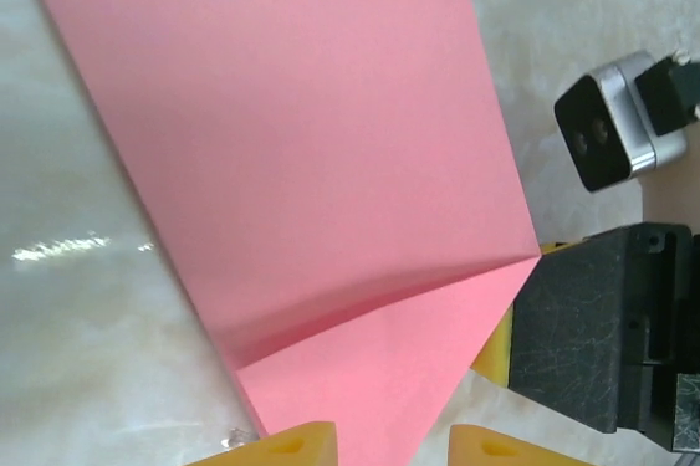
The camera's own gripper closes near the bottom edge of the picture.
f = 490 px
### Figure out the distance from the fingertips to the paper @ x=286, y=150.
8.0 cm

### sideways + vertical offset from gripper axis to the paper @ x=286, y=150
left 2.9 cm and up 4.3 cm

